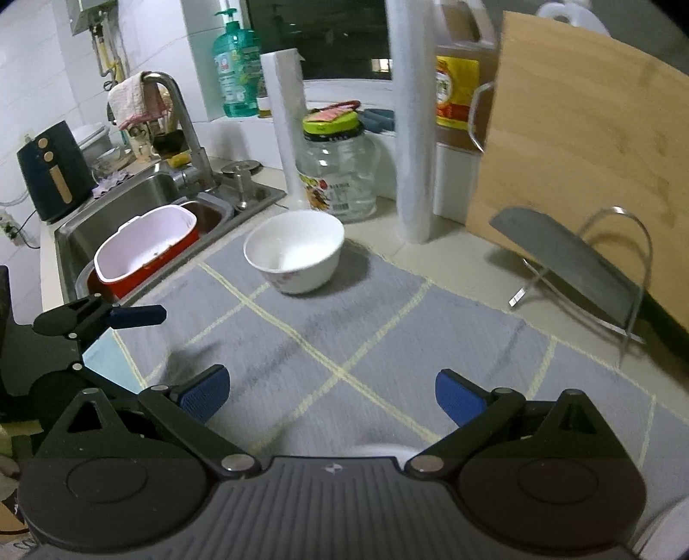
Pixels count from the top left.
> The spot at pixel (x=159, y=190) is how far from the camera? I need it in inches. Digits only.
32.9
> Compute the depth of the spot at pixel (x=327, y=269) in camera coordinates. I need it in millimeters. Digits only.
329
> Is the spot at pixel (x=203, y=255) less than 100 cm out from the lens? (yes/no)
Yes
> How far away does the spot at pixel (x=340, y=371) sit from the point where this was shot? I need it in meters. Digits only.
0.279
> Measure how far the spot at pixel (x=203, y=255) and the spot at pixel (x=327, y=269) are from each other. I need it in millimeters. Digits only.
212
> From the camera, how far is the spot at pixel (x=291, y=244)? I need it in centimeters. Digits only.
38.7
